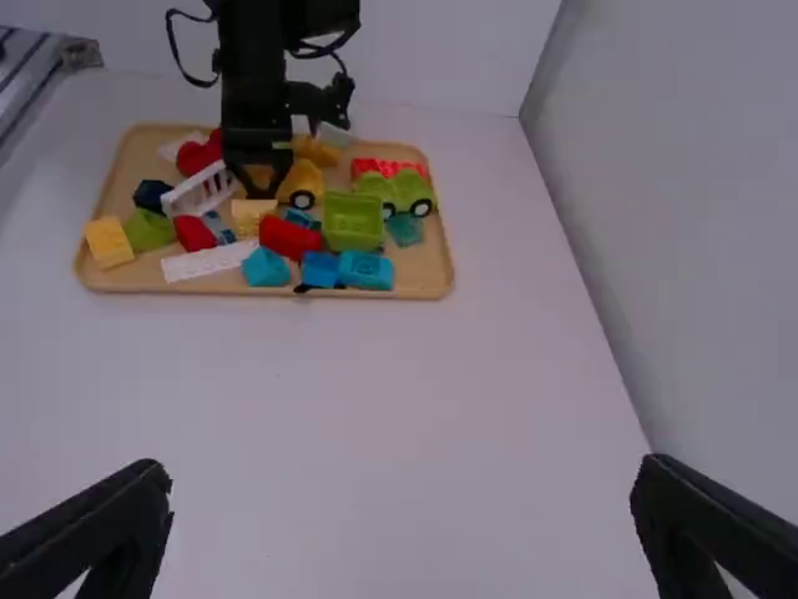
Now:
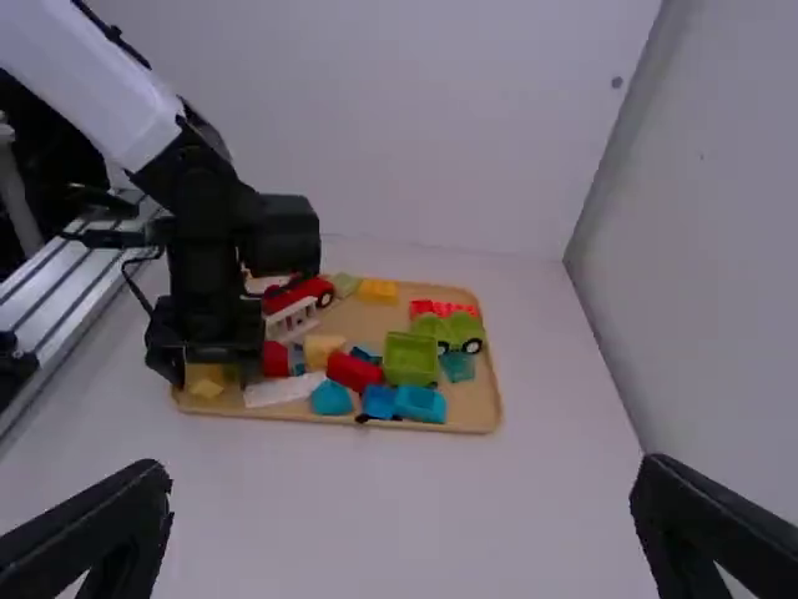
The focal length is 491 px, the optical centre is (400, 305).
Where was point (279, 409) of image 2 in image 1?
[206, 283]
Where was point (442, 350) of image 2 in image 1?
[387, 212]
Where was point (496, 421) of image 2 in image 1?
[448, 285]
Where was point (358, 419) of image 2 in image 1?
[297, 290]
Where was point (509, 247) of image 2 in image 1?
[460, 100]
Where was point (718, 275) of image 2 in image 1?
[692, 117]
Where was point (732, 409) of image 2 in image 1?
[692, 263]
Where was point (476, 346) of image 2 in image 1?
[426, 207]
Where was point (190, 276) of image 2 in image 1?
moved
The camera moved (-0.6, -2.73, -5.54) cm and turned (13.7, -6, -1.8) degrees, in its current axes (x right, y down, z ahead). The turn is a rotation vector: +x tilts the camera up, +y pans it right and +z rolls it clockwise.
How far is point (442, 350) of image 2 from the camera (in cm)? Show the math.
In image 1: (387, 212)
Lens distortion: small
With the camera's turn undone = (387, 212) rotated by (-13.7, 6, 1.8) degrees = (440, 331)
Disparity in y = 331 - 350 = -19 px
Pixels from centre = 331 - 305 = 26 px
Depth = (focal length * move down - pixels from centre * move ahead) / disparity = (491 * (-2.73) - 26 * (-5.54)) / (-19) = (-1340.43 - (-144.04)) / (-19) = -1196.39 / (-19) = 63.0 cm
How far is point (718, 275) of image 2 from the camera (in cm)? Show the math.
In image 1: (692, 117)
Lens distortion: small
With the camera's turn undone = (692, 117) rotated by (-13.7, 6, 1.8) degrees = (750, 244)
Disparity in x = 750 - 718 = 32 px
Pixels from centre = 750 - 400 = 350 px
Depth = (focal length * move right - pixels from centre * move ahead) / disparity = (491 * (-0.6) - 350 * (-5.54)) / 32 = (-294.6 - (-1939)) / 32 = 1644.4 / 32 = 51.4 cm
